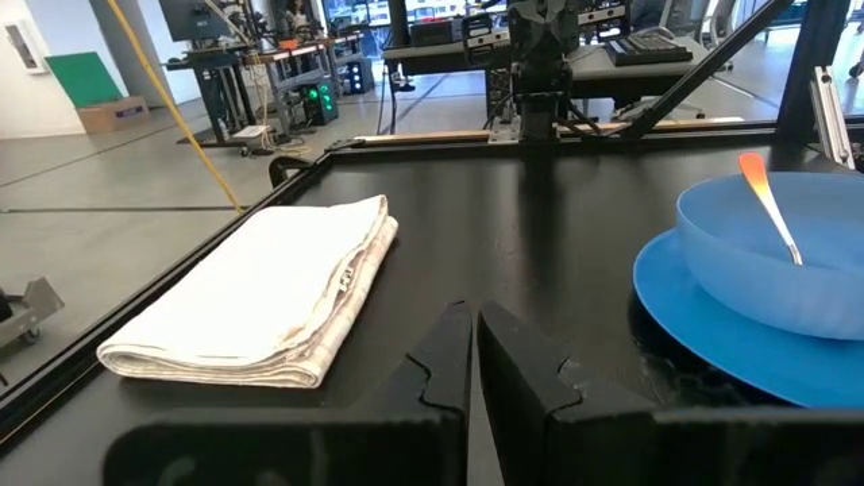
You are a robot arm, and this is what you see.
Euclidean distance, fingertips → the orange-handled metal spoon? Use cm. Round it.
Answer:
39
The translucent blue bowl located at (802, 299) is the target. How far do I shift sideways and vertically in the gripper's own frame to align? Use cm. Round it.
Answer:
21 to the right and 6 down
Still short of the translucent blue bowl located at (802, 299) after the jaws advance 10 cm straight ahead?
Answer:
Yes
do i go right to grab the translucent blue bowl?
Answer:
Yes
